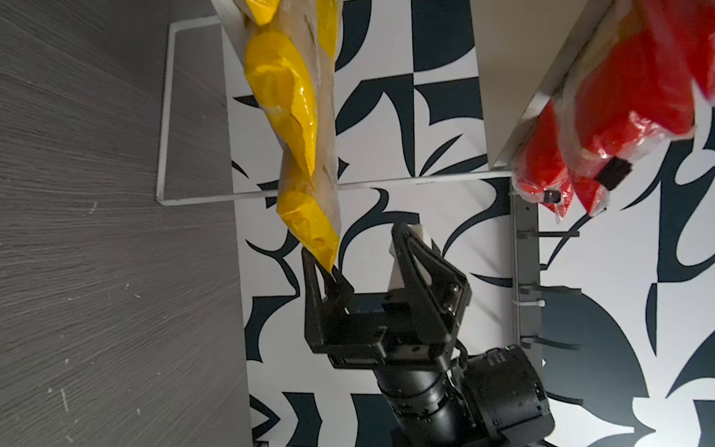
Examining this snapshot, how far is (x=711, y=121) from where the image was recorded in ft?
2.186

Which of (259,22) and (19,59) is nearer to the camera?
(259,22)

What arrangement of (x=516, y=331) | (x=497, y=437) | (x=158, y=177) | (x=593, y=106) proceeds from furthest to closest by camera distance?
(x=516, y=331) → (x=158, y=177) → (x=497, y=437) → (x=593, y=106)

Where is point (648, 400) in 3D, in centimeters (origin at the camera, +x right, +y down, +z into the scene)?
(43.2, 25.6, 66.8)

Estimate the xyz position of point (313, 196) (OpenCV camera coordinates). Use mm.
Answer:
(-29, -15, 248)

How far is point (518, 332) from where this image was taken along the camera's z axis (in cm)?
65.1

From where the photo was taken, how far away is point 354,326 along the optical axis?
1.046 ft

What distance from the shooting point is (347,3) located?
684 millimetres

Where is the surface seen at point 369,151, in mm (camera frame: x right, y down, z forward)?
(14, -108, 681)

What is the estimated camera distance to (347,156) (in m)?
0.682

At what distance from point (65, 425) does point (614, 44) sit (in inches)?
14.88

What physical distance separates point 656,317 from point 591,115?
1.923 feet

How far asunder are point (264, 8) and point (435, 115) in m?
0.523

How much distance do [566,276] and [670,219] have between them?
0.155 meters

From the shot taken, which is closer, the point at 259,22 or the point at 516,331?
the point at 259,22

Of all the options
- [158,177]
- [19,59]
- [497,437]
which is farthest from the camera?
[158,177]

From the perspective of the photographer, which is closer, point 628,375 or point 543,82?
point 543,82

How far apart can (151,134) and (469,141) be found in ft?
1.563

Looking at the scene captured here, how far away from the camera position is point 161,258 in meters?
0.388

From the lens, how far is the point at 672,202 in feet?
2.190

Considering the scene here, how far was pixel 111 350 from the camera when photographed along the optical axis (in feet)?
0.971

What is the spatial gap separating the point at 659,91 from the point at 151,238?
37.9 centimetres

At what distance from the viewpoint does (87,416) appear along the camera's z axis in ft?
0.860
